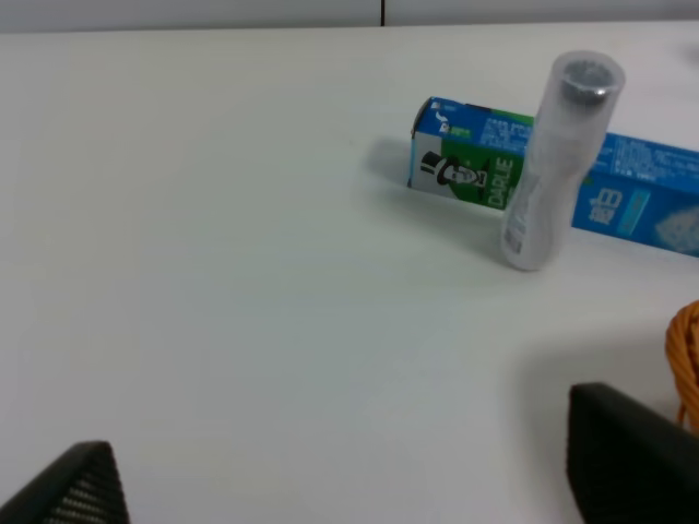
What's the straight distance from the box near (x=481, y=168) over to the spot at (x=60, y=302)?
26.8 centimeters

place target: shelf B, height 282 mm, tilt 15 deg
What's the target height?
The target height is 282 mm.

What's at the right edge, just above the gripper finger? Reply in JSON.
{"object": "orange cord"}

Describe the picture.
A clear bottle with a silver cap stands in front of a blue and green Darlie box on a white table, with an orange cord at the right edge and two dark gripper fingers at the bottom.

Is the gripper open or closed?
It's open

